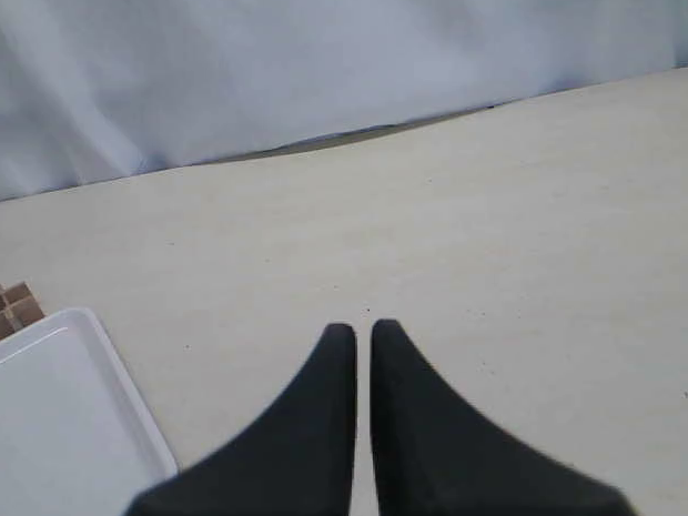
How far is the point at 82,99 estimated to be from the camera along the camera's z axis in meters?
0.64

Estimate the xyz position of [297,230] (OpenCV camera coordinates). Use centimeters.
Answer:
(-4.4, -2.6, 51.5)

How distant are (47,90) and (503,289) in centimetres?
55.4

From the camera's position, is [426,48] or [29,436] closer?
[29,436]

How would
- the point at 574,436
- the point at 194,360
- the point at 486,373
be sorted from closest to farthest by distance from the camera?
1. the point at 574,436
2. the point at 486,373
3. the point at 194,360

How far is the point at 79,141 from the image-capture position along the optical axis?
0.67 meters

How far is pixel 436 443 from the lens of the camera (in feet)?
0.23

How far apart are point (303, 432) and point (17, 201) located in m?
0.76

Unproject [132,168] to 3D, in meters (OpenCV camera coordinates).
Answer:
(-0.269, -0.115, 0.694)

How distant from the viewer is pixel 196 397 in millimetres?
368

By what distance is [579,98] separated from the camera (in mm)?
640

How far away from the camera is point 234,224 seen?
548mm

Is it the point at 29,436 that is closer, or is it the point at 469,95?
the point at 29,436

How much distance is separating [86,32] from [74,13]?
2.1 cm

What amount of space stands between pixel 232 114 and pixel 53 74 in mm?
202

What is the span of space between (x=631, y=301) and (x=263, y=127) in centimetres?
44.8

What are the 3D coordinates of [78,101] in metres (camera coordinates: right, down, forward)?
(-0.311, -0.184, 0.638)

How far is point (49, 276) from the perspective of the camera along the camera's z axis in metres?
0.53

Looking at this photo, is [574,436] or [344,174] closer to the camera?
[574,436]

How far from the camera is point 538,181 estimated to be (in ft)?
1.67

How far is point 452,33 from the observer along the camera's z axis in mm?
614

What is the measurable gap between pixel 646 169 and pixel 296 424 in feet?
1.69

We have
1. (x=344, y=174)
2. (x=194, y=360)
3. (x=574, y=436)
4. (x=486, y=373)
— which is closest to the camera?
(x=574, y=436)
